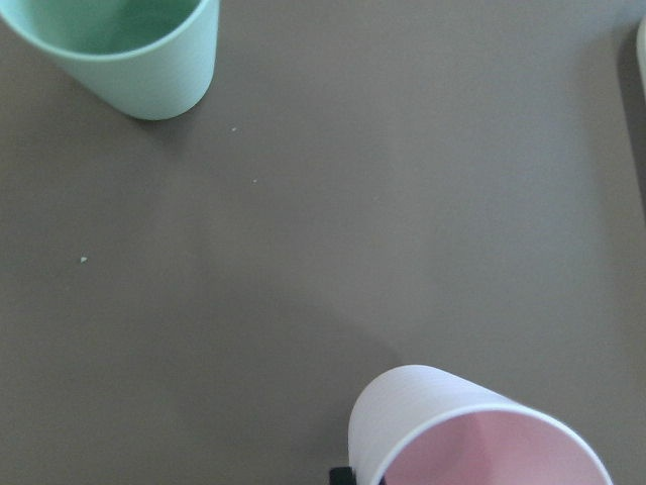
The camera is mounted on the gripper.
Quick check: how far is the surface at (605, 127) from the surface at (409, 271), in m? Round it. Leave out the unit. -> 0.14
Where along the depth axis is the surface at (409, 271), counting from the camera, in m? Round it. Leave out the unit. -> 0.24
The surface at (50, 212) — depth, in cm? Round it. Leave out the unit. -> 22
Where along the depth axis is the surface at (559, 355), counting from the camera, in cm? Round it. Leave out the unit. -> 25
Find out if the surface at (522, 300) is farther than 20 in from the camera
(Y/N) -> N.
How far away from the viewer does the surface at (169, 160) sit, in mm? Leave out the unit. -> 229
